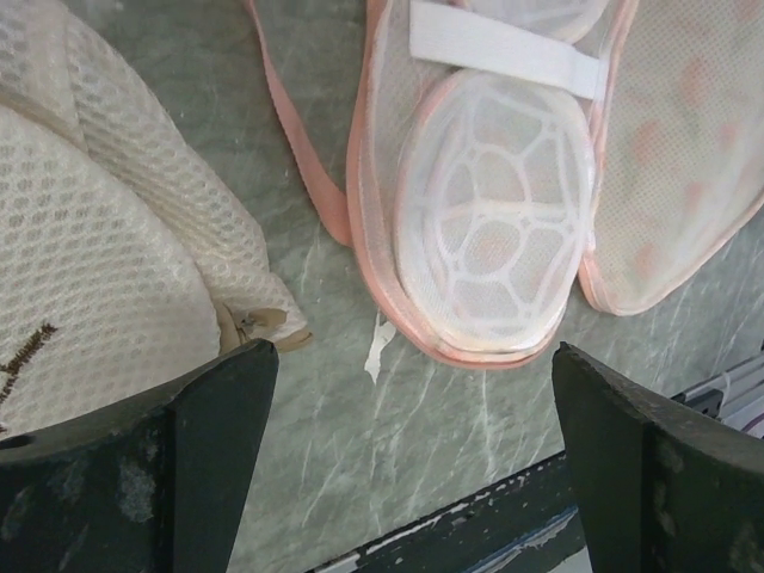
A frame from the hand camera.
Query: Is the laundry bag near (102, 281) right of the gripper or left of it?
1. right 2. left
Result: 2
